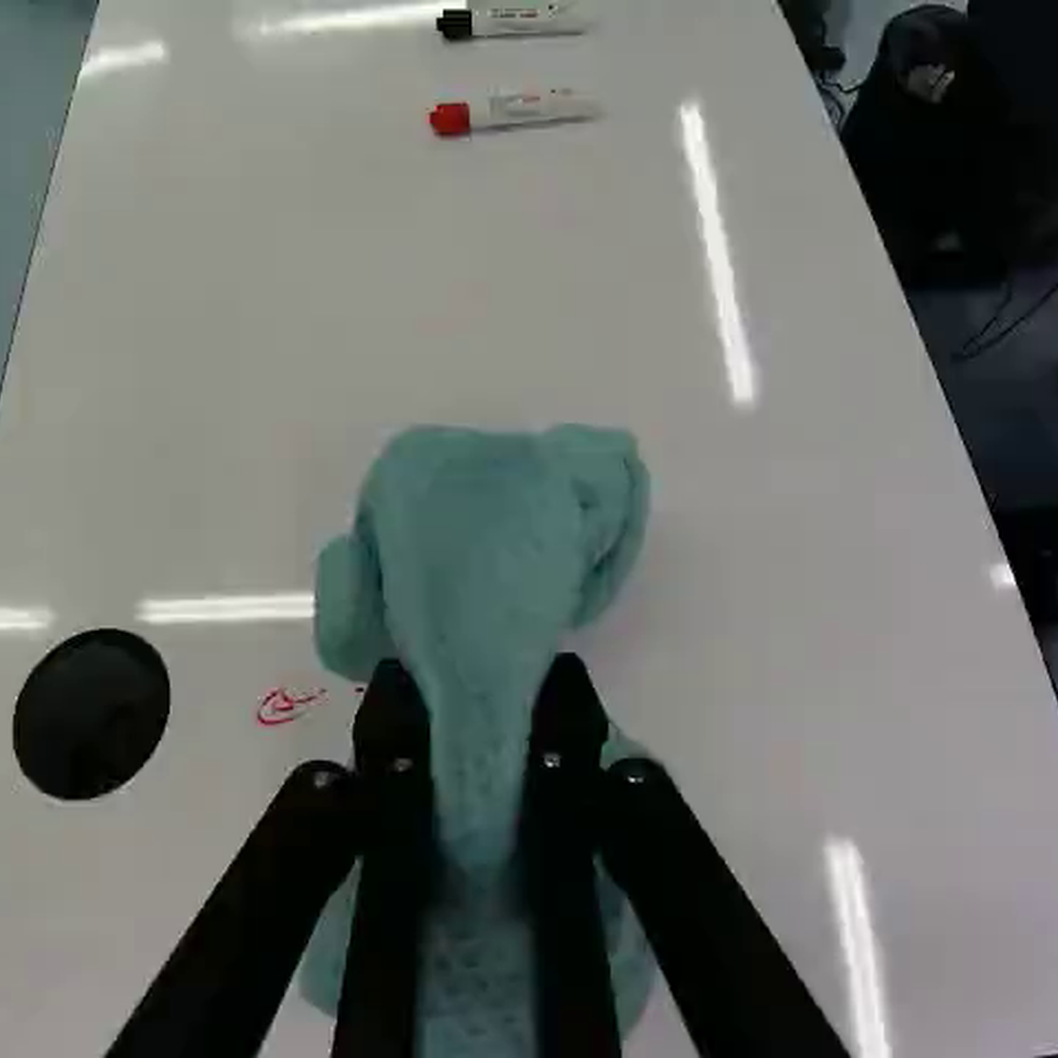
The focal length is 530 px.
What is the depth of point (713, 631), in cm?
27.8
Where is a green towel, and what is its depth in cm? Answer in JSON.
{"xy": [486, 530], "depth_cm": 13.3}
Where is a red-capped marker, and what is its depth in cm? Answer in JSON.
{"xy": [508, 111], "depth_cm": 38.1}
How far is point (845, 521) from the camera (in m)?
0.291
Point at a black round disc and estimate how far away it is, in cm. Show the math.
Position in the image: (91, 713)
Edge pixels: (27, 778), (156, 649)
Apparent size = sqrt((156 - 27)**2 + (778 - 649)**2) = 182 px
Actual size ~ 9.3 cm
Distance from the camera = focal length * actual size / apparent size = 530 * 9.3 / 182 = 27.1 cm
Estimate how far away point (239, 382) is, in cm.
34.2
